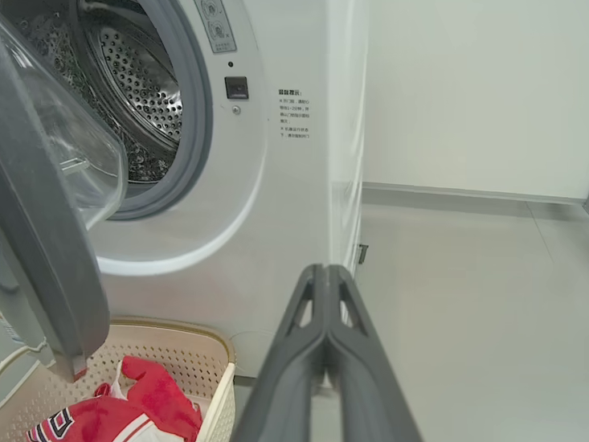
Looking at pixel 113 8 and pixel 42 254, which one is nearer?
pixel 42 254

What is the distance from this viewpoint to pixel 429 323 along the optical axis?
664 millimetres

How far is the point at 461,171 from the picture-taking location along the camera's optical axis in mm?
908

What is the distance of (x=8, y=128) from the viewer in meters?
0.16

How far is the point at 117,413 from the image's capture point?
0.41 meters

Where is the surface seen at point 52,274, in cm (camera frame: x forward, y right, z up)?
(20.2, -12.3, -2.7)

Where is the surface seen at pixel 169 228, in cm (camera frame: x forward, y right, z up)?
(45.6, -14.3, -0.9)

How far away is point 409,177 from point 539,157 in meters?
0.28

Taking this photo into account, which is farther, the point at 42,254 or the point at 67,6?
the point at 67,6

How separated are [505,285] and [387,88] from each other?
0.46 m

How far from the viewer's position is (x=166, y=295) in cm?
49.2

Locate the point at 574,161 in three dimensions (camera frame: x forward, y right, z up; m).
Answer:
(0.841, 0.607, 0.130)

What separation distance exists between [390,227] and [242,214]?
1.922 ft

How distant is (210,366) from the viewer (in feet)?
1.68

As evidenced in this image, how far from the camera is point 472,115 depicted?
0.84 m

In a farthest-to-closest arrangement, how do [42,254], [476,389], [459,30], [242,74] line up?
[459,30] → [476,389] → [242,74] → [42,254]

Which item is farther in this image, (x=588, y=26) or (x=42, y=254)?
(x=588, y=26)

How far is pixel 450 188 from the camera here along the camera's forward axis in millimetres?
936

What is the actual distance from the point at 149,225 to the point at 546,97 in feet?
2.59

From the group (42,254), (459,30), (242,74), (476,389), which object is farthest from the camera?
(459,30)

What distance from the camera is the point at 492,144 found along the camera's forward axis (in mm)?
859

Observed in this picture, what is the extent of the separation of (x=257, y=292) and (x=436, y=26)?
0.63 m

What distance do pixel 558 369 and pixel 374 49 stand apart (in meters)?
0.67
